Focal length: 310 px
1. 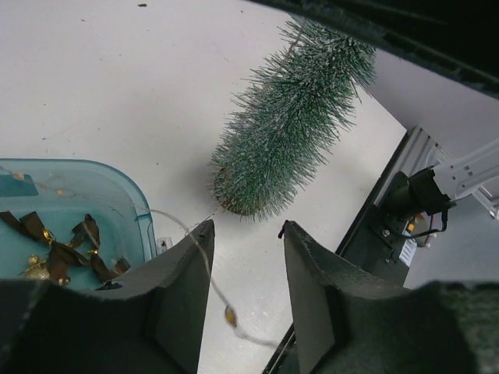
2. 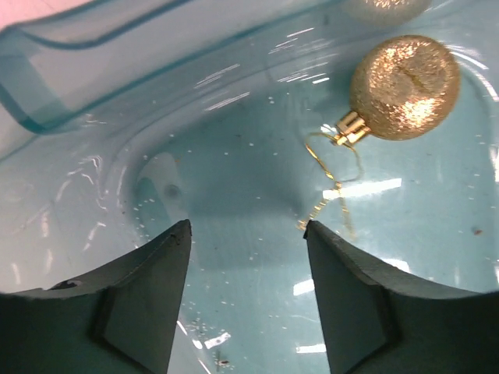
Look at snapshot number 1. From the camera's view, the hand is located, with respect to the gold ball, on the right.
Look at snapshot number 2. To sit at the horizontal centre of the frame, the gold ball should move left.
